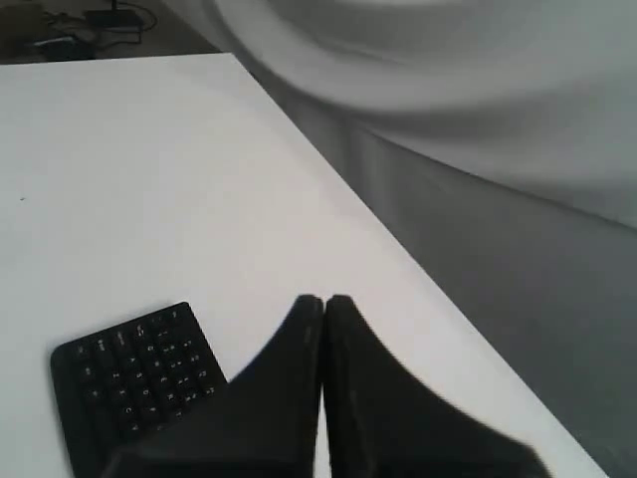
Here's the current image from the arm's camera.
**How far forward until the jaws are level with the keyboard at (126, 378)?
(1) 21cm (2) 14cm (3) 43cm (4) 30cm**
(4) 30cm

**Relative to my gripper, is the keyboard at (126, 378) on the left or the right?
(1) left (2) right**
(1) left

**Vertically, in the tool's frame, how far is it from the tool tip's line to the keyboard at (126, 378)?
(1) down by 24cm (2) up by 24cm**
(1) down by 24cm

